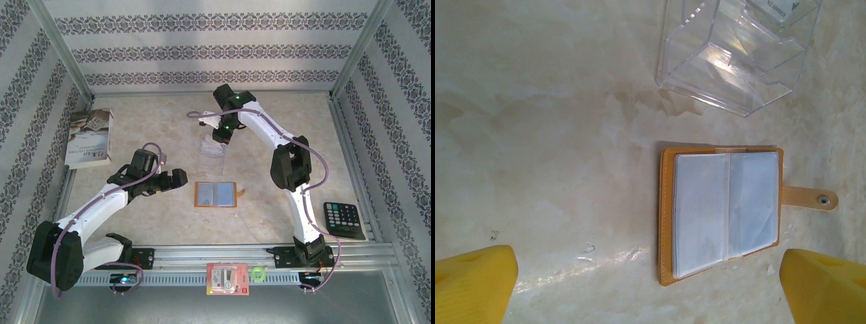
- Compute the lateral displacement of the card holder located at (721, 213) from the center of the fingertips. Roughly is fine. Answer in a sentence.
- To line the gripper up with the card holder located at (721, 213), it needs to move 63 millimeters to the right.
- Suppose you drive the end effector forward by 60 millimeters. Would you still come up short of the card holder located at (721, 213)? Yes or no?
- Yes
